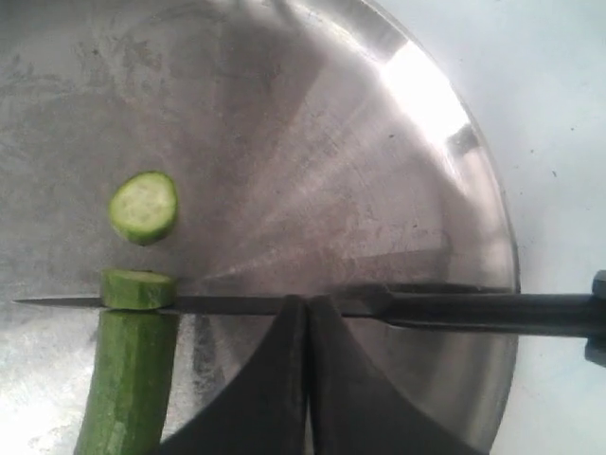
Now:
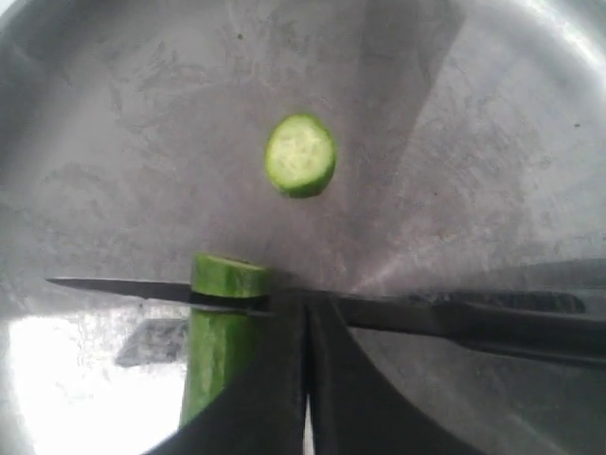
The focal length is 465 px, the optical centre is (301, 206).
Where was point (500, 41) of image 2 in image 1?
[328, 66]
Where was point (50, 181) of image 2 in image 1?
out of view
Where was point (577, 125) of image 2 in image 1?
[391, 136]
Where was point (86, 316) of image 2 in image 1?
out of view
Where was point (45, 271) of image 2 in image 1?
out of view
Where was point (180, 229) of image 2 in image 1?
[36, 228]
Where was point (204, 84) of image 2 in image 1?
[60, 94]
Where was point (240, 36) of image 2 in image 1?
[95, 52]
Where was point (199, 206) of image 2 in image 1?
[56, 206]
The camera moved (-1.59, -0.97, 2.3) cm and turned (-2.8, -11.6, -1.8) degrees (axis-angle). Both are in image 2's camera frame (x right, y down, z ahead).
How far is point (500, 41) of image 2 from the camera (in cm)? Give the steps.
Same point in image 1: (328, 66)
Lens distortion: small
Corrected for the turn = (328, 66) rotated by (2.8, 11.6, 1.8) degrees = (431, 38)
Shift in x = 431 - 500 = -69 px
Pixels from centre = 431 - 301 = 130 px
Depth = (focal length * move right - pixels from centre * move ahead) / shift = (465 * (-1.59) - 130 * 2.3) / (-69) = (-739.35 - 299) / (-69) = -1038.35 / (-69) = 15.0 cm
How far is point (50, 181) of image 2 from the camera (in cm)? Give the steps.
Same point in image 1: out of view, so can't triangulate
Depth by eye: about 13.7 cm
